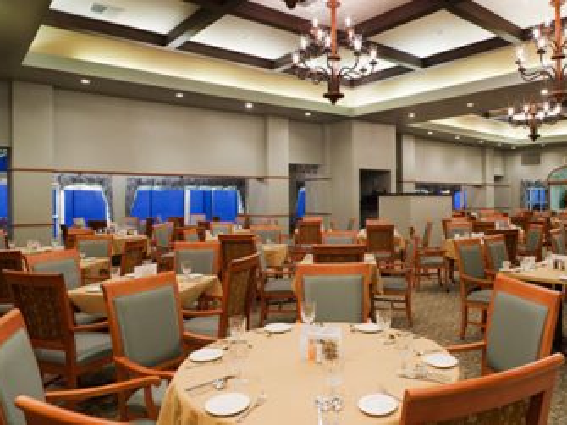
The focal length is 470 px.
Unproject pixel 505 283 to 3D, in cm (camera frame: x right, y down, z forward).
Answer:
(117, 38, 238)

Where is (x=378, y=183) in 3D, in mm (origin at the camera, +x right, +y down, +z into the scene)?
(2662, -802, 12971)

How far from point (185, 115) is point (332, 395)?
975 centimetres

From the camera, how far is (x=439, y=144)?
1582 centimetres

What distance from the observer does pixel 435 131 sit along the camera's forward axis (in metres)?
13.7

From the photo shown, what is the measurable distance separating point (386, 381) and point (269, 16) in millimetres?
6282

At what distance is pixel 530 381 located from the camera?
3.53 feet

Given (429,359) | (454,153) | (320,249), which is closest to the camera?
(429,359)

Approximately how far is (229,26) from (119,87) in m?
2.66

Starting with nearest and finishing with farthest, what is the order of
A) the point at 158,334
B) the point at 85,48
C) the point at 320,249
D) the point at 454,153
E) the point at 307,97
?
the point at 158,334
the point at 320,249
the point at 85,48
the point at 307,97
the point at 454,153

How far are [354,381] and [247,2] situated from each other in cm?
609

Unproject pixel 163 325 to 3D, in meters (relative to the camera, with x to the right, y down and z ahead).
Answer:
(-0.66, 0.63, 2.75)

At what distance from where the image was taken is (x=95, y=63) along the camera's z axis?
8.27m

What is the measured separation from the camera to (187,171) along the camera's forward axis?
1078cm

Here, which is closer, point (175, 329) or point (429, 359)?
point (429, 359)

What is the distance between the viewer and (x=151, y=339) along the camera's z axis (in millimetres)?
2658

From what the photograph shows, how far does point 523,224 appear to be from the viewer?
955 centimetres

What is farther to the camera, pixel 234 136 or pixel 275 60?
pixel 234 136

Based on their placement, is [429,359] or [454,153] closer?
[429,359]

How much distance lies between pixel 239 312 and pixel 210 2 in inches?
178

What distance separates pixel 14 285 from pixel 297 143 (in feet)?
31.3

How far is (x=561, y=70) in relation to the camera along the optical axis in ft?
16.4

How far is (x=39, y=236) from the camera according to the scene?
9050 millimetres
